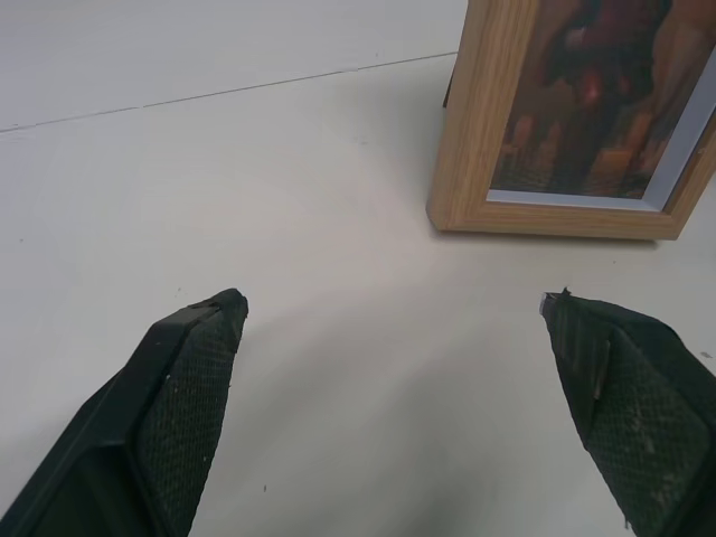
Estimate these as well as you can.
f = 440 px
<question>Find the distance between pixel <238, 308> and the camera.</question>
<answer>10.2 centimeters</answer>
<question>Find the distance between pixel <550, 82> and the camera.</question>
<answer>16.7 centimeters</answer>
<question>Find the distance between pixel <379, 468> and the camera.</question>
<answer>12.2 centimeters</answer>
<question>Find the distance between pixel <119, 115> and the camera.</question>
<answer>23.1 centimeters</answer>
